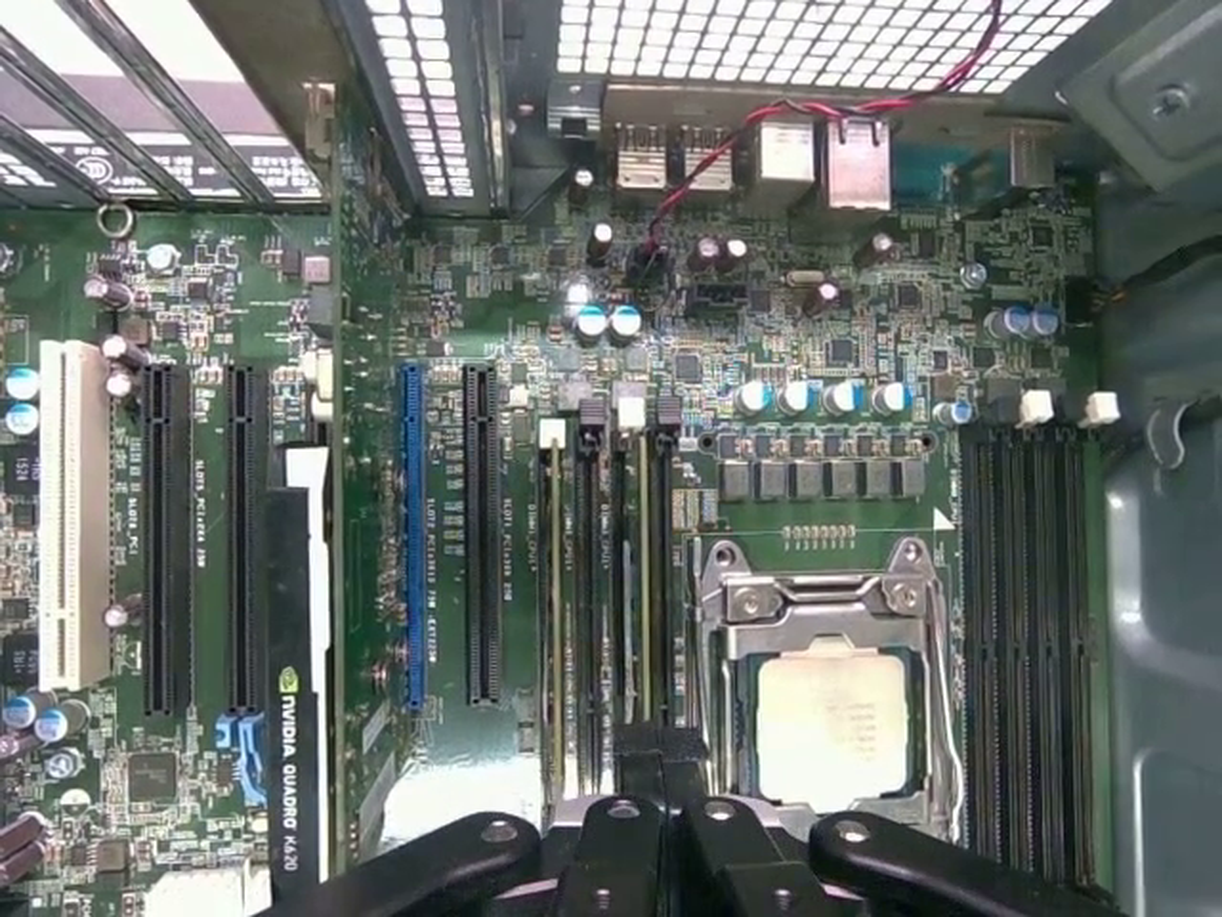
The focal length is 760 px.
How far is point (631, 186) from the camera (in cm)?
19.9
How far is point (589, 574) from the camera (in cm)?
20.8
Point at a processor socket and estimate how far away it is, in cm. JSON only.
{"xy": [831, 719], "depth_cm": 20.9}
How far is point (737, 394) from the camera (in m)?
0.212
